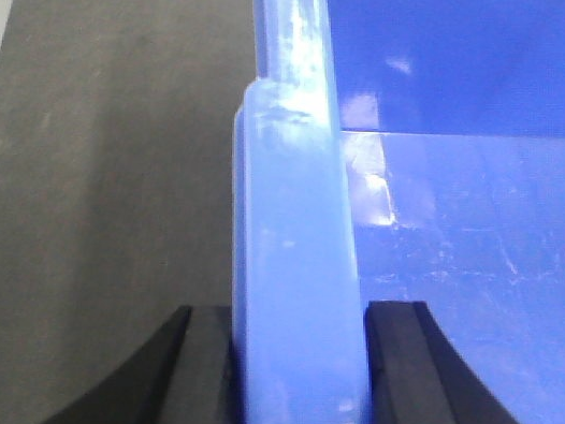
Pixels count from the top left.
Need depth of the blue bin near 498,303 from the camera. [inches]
11.4 in
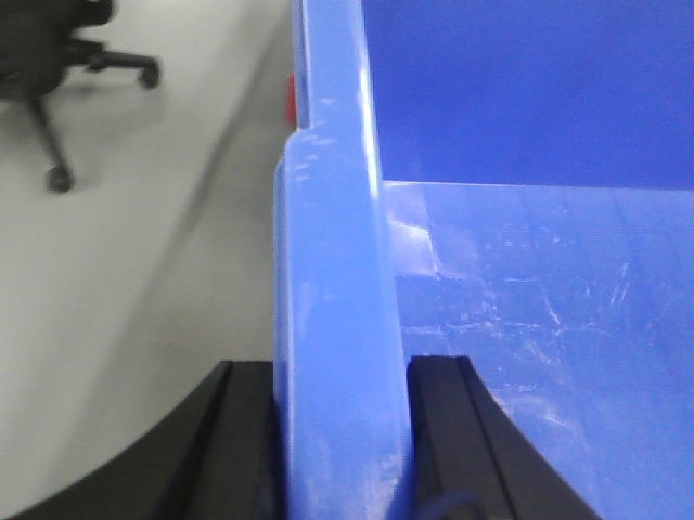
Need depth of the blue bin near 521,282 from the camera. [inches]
11.9 in
